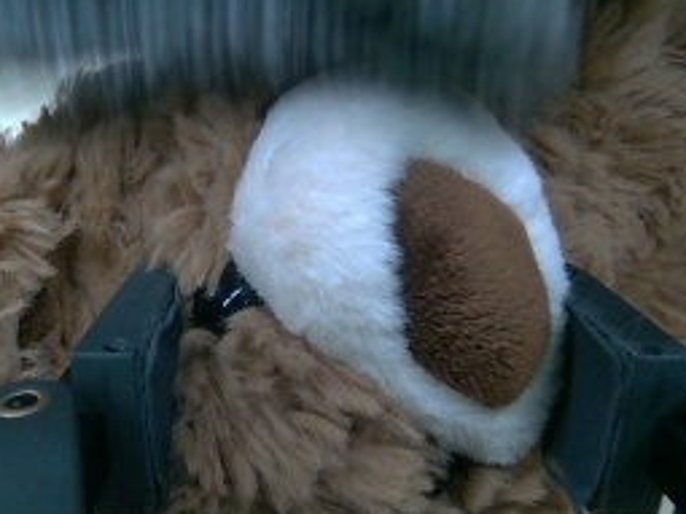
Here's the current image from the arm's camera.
<question>I'd like the real length of the brown nose seen at (469,281), please.</question>
<answer>Best guess, 0.033 m.</answer>
<question>How wide do my fingers need to spread to hold the brown nose seen at (469,281)?</question>
<answer>Around 0.020 m, I'd say.</answer>
<question>What distance is the brown nose seen at (469,281) from the camera at?</question>
<answer>Around 0.081 m.</answer>
